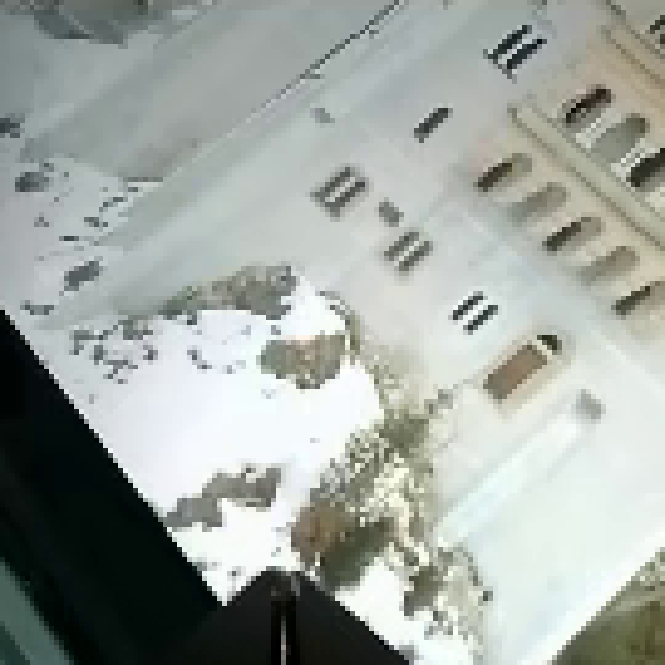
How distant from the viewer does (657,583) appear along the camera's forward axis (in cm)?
39.8

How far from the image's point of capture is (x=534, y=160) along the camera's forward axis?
1.522 feet

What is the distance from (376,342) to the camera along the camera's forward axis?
451 mm

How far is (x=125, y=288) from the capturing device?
483 mm

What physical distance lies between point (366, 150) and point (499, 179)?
0.188 feet

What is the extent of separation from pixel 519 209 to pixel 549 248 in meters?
0.021

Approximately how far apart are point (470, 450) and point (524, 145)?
0.127 meters

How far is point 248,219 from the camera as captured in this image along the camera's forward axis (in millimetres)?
483

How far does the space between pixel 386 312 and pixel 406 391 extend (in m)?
0.034

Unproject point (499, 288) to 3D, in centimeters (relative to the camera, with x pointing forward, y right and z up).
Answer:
(44.8, 6.5, 1.7)

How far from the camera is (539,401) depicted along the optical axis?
0.429 m

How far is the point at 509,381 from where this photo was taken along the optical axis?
434mm

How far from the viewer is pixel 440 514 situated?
421 millimetres

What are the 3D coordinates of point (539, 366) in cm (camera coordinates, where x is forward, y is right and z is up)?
(43.4, 7.8, -1.3)

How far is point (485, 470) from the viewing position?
424 mm

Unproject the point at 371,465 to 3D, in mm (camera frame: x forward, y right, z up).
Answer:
(433, 15, -51)

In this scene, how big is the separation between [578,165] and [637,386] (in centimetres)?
9.4
